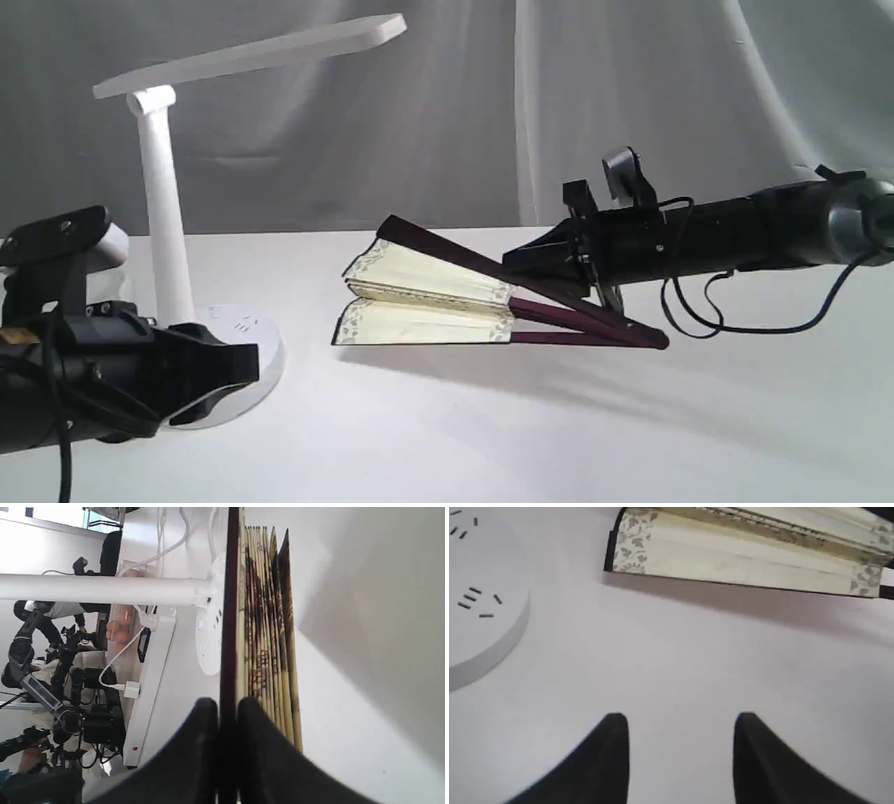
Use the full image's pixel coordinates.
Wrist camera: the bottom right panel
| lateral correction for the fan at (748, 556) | right |
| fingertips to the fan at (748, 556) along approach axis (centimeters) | 19.1 |
